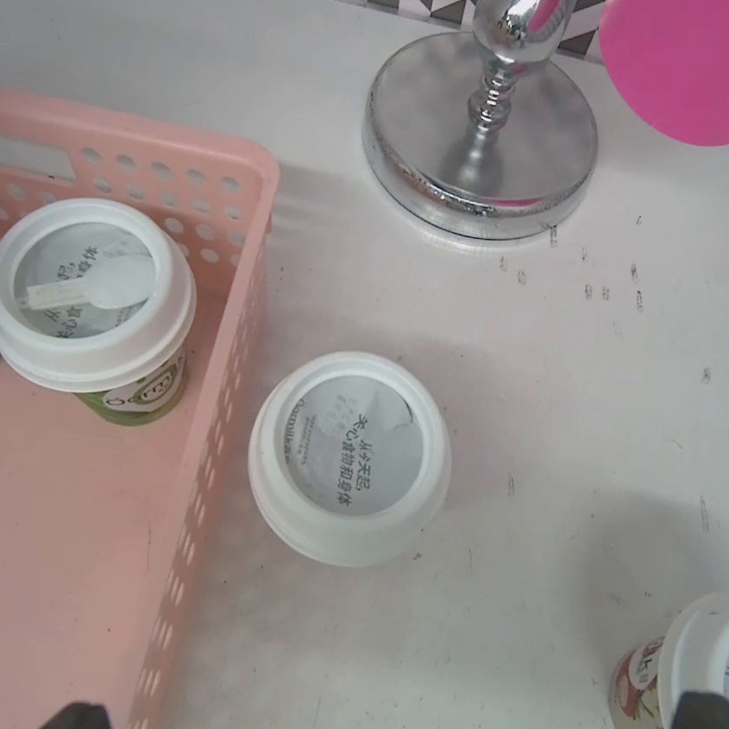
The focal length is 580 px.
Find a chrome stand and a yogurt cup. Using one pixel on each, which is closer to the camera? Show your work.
Chrome stand: pixel (487, 160), depth ≈ 34.7 cm
Yogurt cup: pixel (108, 357), depth ≈ 20.4 cm
Comparison: 20.4 < 34.7
Closer to the camera: yogurt cup
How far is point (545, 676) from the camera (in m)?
0.249
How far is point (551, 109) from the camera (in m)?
0.374
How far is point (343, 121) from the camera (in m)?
0.379
